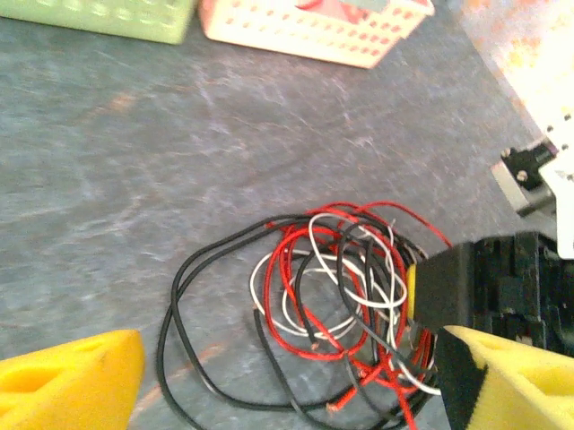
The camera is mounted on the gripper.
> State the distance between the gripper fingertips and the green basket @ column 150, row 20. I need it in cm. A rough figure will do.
25
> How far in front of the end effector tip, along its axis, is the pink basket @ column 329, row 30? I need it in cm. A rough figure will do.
29
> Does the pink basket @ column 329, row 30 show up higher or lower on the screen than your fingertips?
higher
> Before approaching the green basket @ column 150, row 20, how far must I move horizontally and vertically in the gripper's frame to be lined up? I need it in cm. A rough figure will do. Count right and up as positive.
-10, 9
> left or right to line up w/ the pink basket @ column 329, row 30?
right
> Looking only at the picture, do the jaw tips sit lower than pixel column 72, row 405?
no
